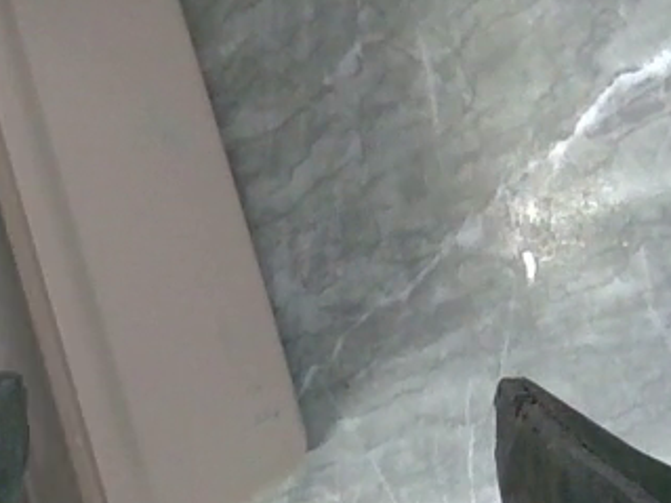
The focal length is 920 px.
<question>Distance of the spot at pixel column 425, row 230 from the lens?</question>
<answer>about 11.0 in</answer>
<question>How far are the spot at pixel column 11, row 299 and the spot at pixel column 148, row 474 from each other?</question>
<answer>about 2.3 in</answer>
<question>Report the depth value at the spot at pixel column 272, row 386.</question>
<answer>about 11.7 in</answer>
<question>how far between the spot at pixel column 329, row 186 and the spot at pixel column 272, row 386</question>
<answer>about 2.7 in</answer>
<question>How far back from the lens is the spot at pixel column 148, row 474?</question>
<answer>about 9.2 in</answer>
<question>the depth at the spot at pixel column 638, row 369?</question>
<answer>about 9.8 in</answer>
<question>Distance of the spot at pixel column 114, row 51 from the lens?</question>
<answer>about 10.4 in</answer>
